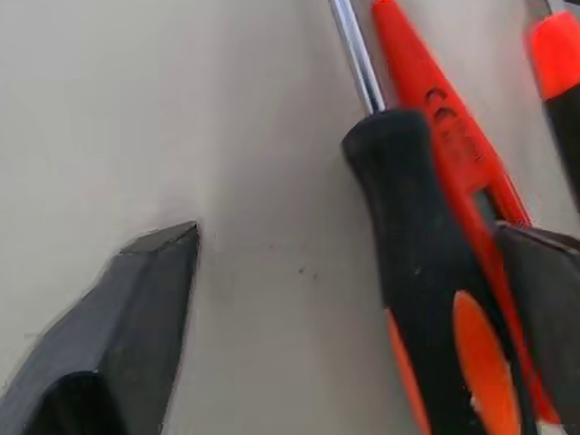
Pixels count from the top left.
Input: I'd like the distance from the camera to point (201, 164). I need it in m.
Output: 0.105 metres
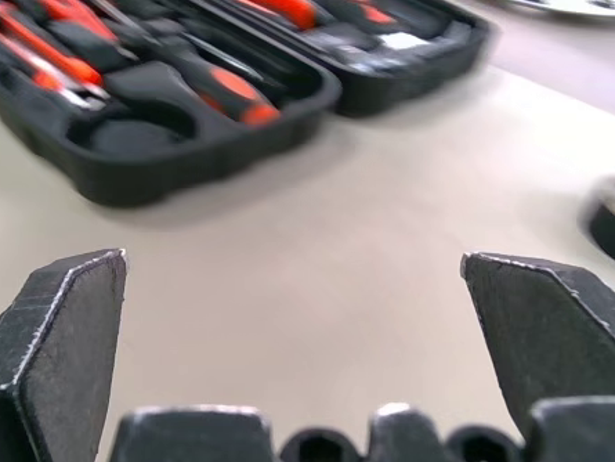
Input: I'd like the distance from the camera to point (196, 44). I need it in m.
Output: 0.314 metres
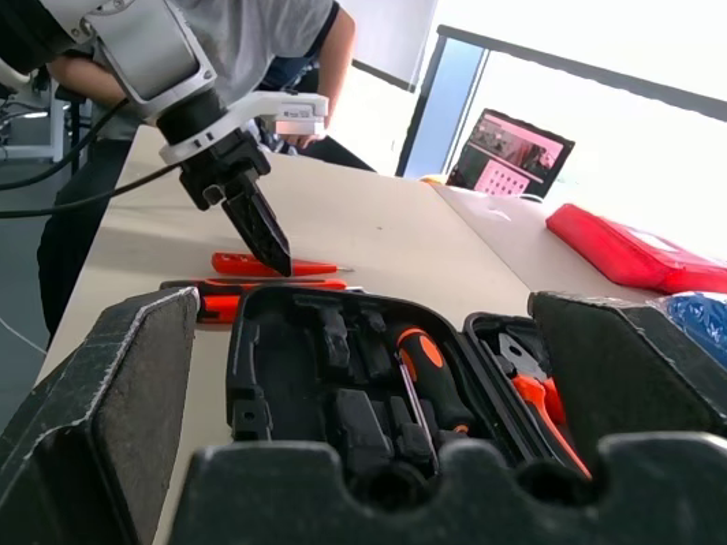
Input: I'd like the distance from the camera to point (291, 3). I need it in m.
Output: 1.169 metres
